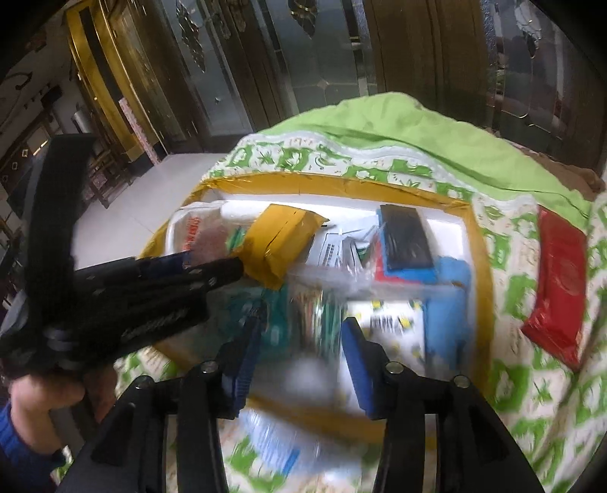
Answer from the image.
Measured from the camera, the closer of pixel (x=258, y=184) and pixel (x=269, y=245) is pixel (x=269, y=245).
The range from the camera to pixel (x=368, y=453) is 3.2 inches.
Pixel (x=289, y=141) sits 10.8 inches from the camera.
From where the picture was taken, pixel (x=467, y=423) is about 1.6 inches away.
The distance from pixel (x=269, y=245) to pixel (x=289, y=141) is 6.7 inches.
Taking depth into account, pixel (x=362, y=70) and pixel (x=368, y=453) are 41.0 inches apart.
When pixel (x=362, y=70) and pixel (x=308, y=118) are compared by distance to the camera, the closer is pixel (x=308, y=118).
